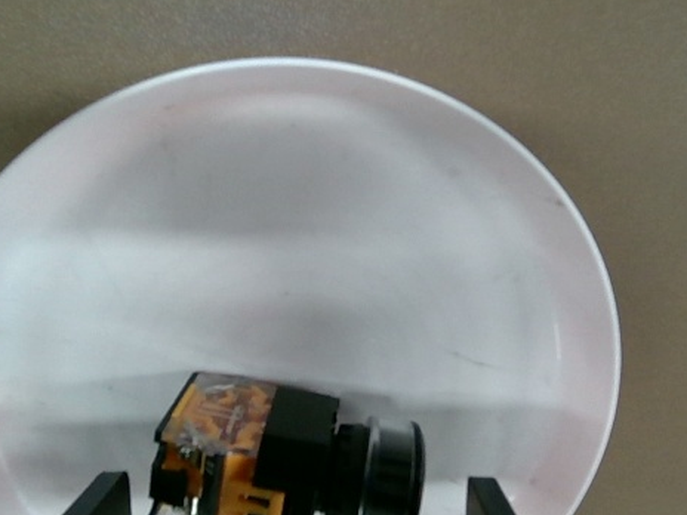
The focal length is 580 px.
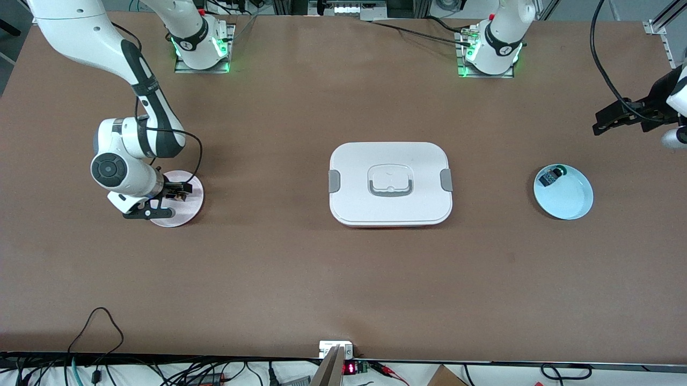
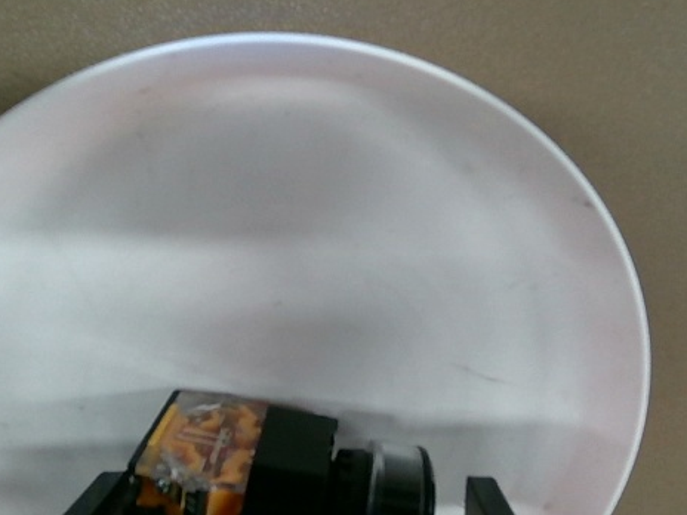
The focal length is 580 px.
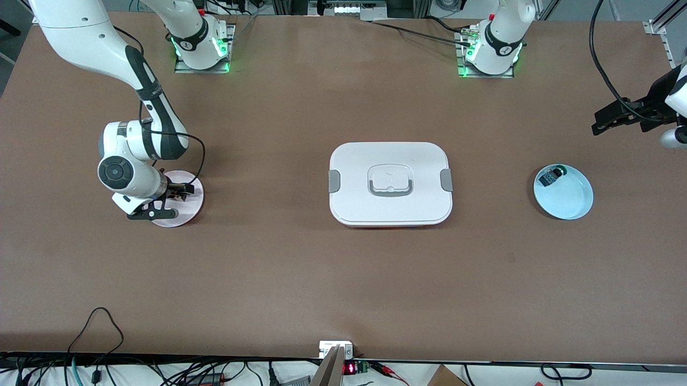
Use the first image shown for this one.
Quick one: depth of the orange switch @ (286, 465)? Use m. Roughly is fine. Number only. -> 0.14
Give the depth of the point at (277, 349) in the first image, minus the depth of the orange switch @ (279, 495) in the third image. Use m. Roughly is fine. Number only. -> 0.05
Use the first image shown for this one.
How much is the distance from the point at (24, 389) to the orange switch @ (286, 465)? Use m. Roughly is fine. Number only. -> 0.08
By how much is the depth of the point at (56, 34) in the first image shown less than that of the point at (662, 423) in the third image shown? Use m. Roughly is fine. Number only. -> 0.03
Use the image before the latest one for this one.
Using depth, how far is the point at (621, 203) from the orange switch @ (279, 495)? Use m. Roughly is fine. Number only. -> 0.11
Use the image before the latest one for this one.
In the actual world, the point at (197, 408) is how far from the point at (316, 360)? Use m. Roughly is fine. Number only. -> 0.03
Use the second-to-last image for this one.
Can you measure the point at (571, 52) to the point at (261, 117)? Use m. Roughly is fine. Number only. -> 0.07
